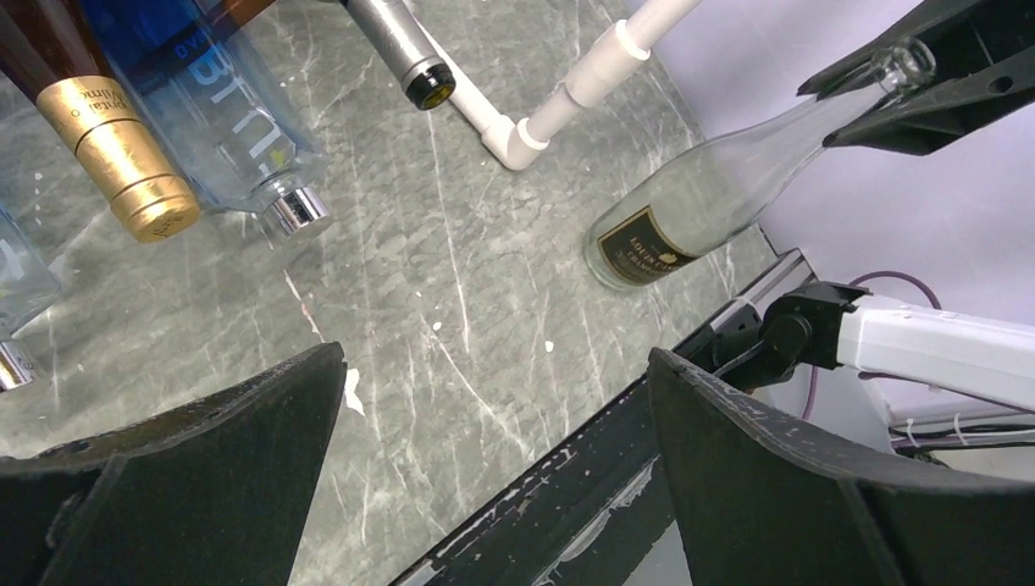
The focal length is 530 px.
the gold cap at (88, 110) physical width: 1 inch
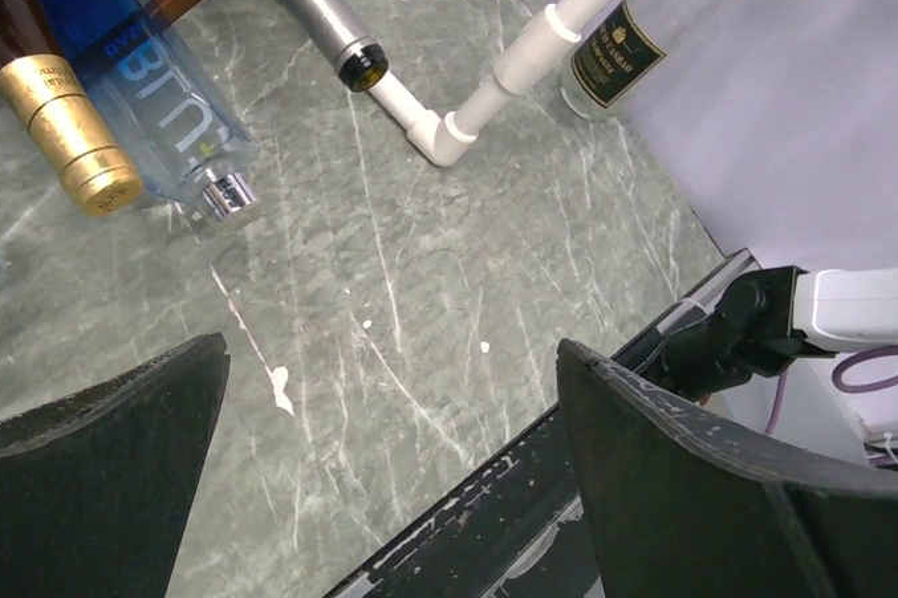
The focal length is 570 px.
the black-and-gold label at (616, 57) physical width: 3 inches
